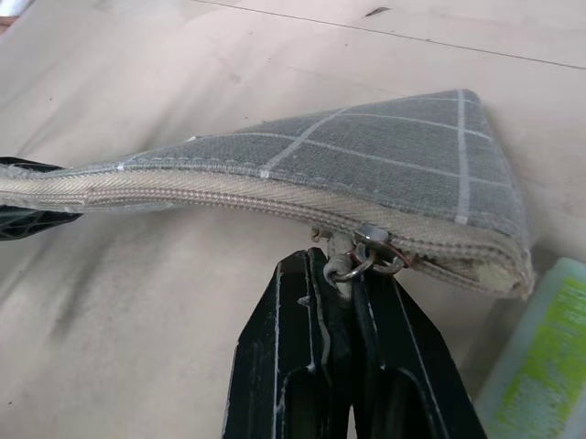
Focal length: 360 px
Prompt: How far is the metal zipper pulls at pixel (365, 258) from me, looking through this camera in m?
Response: around 0.072 metres

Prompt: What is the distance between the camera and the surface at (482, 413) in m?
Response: around 0.110 metres

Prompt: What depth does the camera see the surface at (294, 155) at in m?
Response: around 0.085 metres

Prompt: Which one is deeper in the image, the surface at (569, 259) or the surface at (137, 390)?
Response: the surface at (137, 390)

